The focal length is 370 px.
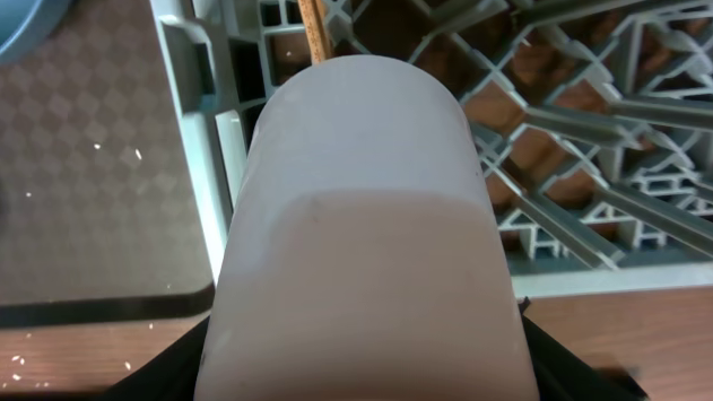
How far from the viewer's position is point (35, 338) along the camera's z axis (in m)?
0.282

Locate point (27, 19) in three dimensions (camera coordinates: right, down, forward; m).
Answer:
(-0.145, -0.080, 0.159)

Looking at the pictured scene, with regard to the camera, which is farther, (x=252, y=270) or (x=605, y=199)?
(x=605, y=199)

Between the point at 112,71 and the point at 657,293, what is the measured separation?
0.396m

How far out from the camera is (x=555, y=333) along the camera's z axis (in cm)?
27.9

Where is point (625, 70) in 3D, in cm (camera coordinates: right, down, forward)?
(14.8, -7.2, 20.1)

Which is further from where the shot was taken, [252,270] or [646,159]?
[646,159]

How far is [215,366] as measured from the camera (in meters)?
0.060

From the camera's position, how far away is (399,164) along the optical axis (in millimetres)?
71

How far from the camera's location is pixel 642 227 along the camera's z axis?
0.764ft

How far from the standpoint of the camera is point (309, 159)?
2.89 inches

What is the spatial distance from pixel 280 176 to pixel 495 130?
188mm

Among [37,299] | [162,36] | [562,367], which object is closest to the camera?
[562,367]

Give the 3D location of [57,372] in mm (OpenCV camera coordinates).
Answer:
(-242, 139, 293)

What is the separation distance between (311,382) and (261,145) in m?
0.055

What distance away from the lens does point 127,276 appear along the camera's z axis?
0.849ft

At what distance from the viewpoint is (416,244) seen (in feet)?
0.204

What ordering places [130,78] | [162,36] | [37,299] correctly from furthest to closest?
[37,299]
[130,78]
[162,36]

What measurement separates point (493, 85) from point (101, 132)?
242 mm

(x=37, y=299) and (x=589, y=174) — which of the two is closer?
(x=589, y=174)

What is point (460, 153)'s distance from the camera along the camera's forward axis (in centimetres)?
8.0

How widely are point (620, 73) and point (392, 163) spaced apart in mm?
203

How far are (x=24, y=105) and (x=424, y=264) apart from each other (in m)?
0.275
